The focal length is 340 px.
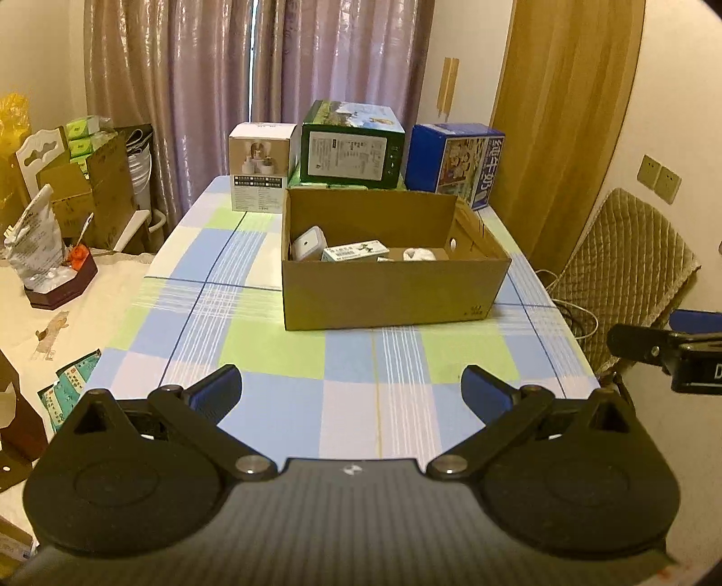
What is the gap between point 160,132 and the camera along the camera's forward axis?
140.0 cm

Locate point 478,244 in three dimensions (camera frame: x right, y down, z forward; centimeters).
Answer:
(22.0, -7.3, 55.8)

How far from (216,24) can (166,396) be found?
5.766 feet

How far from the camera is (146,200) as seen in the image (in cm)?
147.9

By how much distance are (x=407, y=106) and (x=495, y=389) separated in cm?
169.4

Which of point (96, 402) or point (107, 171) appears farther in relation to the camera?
point (107, 171)

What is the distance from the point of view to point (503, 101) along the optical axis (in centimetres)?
75.3

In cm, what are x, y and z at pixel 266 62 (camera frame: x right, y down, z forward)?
(-40.3, -104.8, 128.4)

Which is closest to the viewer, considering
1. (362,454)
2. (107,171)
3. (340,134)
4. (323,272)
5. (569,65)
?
(362,454)

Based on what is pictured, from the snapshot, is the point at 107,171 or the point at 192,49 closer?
the point at 107,171

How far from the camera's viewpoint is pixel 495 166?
0.813 meters

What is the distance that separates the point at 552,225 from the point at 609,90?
21.06 inches

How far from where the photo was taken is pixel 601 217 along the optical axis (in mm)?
862

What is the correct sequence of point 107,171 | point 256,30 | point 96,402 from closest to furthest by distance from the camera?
point 96,402
point 107,171
point 256,30

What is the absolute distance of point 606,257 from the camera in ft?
2.758

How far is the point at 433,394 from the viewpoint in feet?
1.413

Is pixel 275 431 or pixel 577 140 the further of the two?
pixel 577 140

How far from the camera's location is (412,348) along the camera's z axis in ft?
1.614

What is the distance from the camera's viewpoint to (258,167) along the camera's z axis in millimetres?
671

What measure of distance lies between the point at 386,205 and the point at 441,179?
17.3cm

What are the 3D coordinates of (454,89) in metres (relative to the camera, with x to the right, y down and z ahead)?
(0.366, -0.711, 1.029)

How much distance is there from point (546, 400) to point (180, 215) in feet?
6.668

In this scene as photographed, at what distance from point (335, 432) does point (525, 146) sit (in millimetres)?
910
